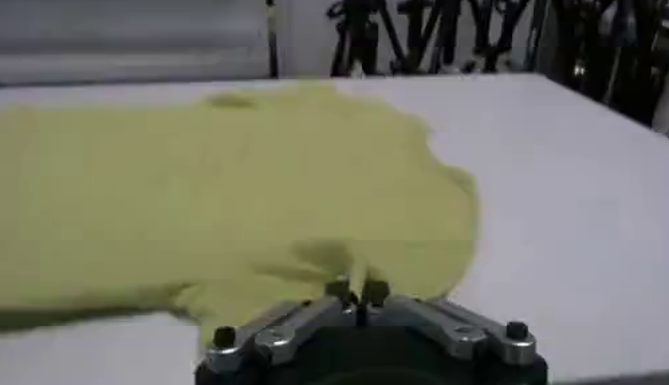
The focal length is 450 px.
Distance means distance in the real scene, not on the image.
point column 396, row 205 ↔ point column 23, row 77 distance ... 142.1 cm
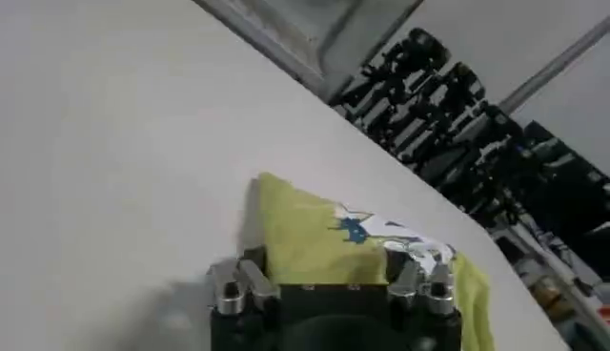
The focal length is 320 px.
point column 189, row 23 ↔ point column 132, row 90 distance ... 19.8 cm
